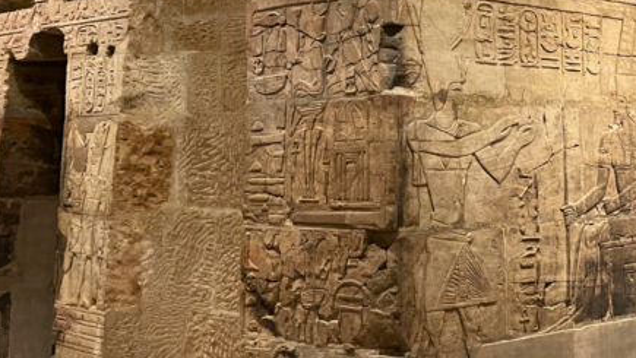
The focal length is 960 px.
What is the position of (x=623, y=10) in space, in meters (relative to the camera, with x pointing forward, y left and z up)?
(4.61, -1.53, 0.84)

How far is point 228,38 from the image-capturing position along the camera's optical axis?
537cm

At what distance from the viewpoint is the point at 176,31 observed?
550 cm

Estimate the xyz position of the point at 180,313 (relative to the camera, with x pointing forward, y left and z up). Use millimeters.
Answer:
(5458, 737, -737)

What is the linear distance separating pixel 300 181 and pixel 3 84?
313 cm

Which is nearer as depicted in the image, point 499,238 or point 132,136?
point 499,238

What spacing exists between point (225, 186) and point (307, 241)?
1.38 meters

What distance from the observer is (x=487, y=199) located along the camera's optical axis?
13.3ft

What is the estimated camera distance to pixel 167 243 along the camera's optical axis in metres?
5.45

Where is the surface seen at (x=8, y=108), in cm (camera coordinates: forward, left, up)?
(648, 195, 46)

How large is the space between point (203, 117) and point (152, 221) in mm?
632

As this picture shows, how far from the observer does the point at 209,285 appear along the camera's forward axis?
5.39 metres

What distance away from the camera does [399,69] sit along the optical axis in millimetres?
3843

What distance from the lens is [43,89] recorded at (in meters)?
6.60

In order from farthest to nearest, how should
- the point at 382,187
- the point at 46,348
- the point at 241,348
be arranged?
1. the point at 46,348
2. the point at 241,348
3. the point at 382,187

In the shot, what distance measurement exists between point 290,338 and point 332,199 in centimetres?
65

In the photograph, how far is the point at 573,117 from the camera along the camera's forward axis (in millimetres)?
4370

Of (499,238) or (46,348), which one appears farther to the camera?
(46,348)

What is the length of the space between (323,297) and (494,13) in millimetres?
1428

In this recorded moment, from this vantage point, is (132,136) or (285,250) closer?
(285,250)

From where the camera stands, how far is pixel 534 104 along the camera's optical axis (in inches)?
166

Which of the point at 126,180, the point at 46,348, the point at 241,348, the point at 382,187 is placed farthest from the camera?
the point at 46,348

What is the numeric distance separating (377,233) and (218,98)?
1.85 m
